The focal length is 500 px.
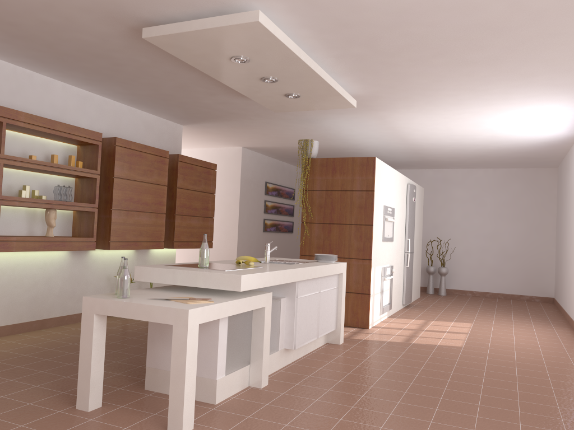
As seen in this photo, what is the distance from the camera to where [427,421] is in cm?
291

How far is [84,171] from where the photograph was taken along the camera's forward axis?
489cm

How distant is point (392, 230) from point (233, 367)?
3.97 meters

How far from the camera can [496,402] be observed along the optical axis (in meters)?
3.32

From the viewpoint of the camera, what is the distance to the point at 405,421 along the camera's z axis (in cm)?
290

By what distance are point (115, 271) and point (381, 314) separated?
3.26 meters

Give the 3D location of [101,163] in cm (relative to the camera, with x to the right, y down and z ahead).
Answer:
(-199, -55, 534)

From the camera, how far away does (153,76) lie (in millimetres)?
4751

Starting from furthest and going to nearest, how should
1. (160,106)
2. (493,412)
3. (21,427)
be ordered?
1. (160,106)
2. (493,412)
3. (21,427)

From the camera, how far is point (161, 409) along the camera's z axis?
291cm

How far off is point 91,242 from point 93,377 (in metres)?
2.40

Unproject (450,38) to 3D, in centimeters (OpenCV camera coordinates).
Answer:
(116, -125, 352)

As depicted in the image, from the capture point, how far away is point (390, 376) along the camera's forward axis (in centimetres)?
382

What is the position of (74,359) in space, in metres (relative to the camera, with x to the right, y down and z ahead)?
(-1.66, 1.13, 3.90)

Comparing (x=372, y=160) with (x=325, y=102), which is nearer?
(x=325, y=102)

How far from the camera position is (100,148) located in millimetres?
5070

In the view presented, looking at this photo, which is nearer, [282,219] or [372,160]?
[372,160]

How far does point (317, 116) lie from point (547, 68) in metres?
2.65

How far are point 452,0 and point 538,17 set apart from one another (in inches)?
24.5

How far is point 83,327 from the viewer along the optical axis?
2.86 m

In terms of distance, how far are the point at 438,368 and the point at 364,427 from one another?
1590mm

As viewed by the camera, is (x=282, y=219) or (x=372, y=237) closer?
(x=372, y=237)

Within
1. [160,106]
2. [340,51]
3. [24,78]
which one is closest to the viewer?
[340,51]
